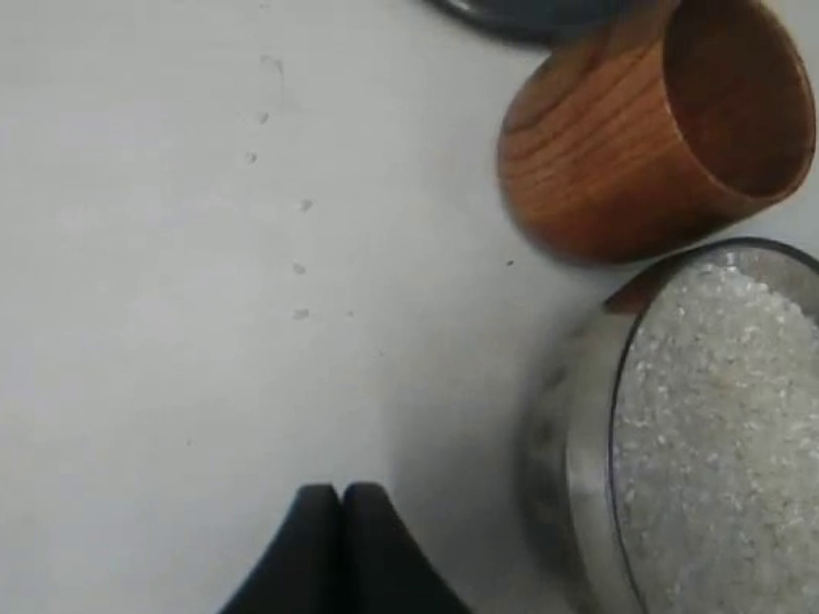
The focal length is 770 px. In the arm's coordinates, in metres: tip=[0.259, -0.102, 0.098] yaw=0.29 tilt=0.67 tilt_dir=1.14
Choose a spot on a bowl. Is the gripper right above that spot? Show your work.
Bowl: at (560, 469)
Where the gripper would land: (161, 496)
Gap right in the picture ≈ 0.096 m
Gap up in the picture ≈ 0.008 m
Picture right, in the arm's axes = (cos(yaw), sin(yaw)) = (cos(0.29), sin(0.29)) = (0.958, 0.286)
Picture up, in the arm's axes = (-sin(yaw), cos(yaw)) = (-0.286, 0.958)
Move = gap right × picture right + gap up × picture up = 0.096 × (0.958, 0.286) + 0.008 × (-0.286, 0.958) = (0.090, 0.035) m
New position = tip + move = (0.259, -0.102) + (0.090, 0.035) = (0.349, -0.067) m
Distance to move = √(0.090² + 0.035²) = 0.097 m
Lined up (within 0.02 m)? 0.097 ≥ 0.02, so no
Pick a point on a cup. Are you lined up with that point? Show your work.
Cup: at (610, 155)
Where the gripper would land: (161, 496)
Gap right in the picture ≈ 0.110 m
Gap up in the picture ≈ 0.097 m
Picture right, in the arm's axes = (cos(yaw), sin(yaw)) = (cos(0.29), sin(0.29)) = (0.958, 0.286)
Picture up, in the arm's axes = (-sin(yaw), cos(yaw)) = (-0.286, 0.958)
Move = gap right × picture right + gap up × picture up = 0.110 × (0.958, 0.286) + 0.097 × (-0.286, 0.958) = (0.078, 0.124) m
New position = tip + move = (0.259, -0.102) + (0.078, 0.124) = (0.337, 0.022) m
Distance to move = √(0.078² + 0.124²) = 0.146 m
Lined up (within 0.02 m)? 0.146 ≥ 0.02, so no
